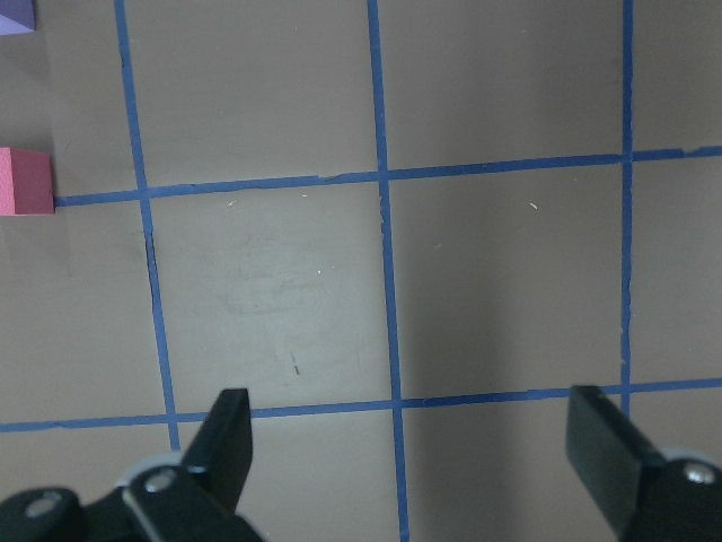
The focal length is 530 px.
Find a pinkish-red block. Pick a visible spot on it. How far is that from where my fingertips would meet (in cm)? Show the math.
Where the fingertips would meet: pixel (408, 397), depth ≈ 15.9 cm
Pinkish-red block: pixel (26, 183), depth ≈ 49.1 cm
Forward = object depth - fingertip depth = 49.1 - 15.9 = 33.2 cm
Right of the fingertips ≈ -33.2 cm
Down from the fingertips ≈ -11.8 cm
Distance = √(forward² + right² + down²) = √(33.2² + (-33.2)² + (-11.8)²) = 48.4 cm
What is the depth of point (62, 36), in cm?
50.7
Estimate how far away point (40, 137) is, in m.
0.522
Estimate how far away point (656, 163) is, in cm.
51.9
